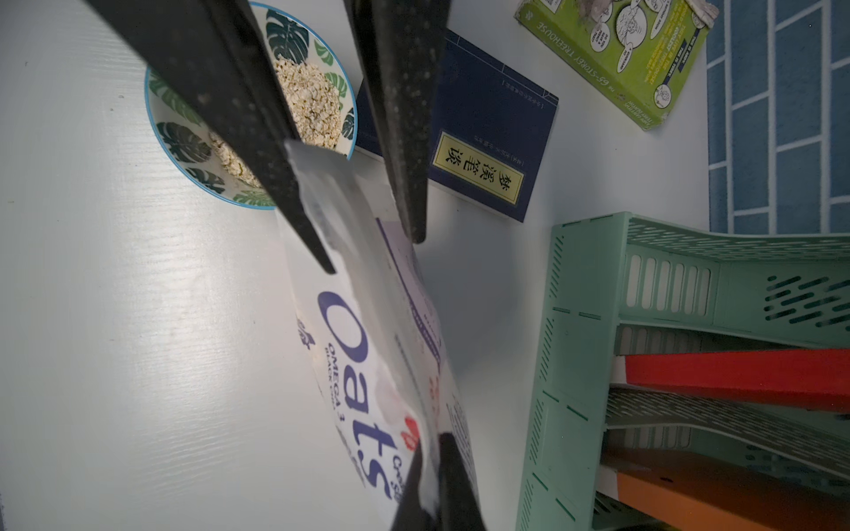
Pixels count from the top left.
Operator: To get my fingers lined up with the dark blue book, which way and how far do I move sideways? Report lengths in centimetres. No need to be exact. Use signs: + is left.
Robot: -6
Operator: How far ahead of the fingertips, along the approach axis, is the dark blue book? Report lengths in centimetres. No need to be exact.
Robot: 28
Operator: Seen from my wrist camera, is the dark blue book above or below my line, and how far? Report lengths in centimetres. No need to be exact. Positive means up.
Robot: +9
